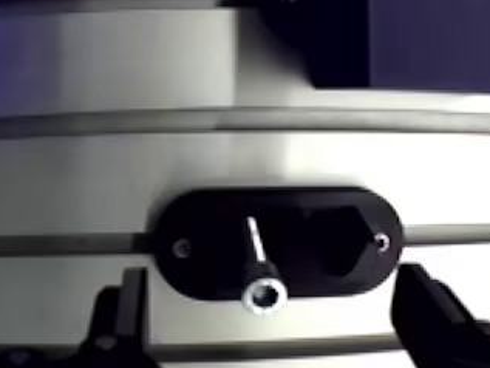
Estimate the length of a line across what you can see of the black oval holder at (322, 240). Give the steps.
True size ~ 10.7 cm
Edge pixels: (147, 244), (404, 244)
Apparent size = 404 - 147 = 257 px
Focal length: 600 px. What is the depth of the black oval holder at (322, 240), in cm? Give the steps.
Depth = focal length * true size / apparent size = 600 * 10.7 / 257 = 25.0 cm
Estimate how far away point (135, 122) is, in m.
0.24
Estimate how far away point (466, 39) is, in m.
0.16
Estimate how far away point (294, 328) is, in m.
0.25
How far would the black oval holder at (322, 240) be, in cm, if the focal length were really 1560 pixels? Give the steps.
Depth = focal length * true size / apparent size = 1560 * 10.7 / 257 = 64.9 cm
